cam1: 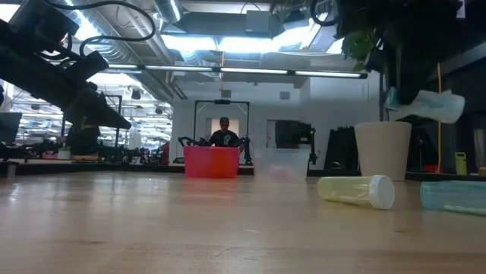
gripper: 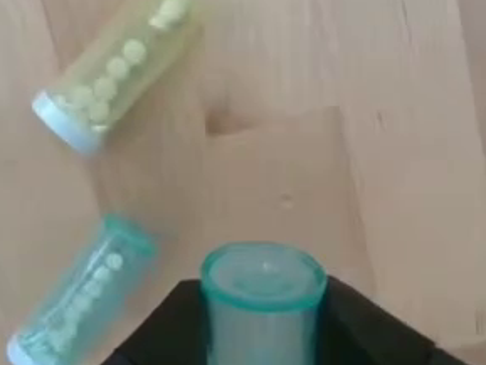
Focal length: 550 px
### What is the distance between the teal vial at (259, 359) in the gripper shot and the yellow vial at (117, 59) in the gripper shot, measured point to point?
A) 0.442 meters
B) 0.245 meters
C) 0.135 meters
C

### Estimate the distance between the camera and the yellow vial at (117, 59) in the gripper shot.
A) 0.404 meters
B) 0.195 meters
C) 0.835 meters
B

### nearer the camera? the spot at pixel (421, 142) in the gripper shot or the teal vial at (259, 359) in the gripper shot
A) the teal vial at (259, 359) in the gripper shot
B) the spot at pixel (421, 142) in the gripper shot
A

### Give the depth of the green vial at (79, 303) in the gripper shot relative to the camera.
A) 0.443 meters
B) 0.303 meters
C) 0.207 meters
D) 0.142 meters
C

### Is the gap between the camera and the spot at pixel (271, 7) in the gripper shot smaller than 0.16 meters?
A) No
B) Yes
A

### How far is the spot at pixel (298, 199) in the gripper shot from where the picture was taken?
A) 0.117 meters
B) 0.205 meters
B

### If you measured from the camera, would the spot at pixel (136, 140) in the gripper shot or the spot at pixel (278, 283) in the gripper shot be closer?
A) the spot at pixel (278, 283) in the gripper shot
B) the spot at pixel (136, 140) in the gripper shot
A

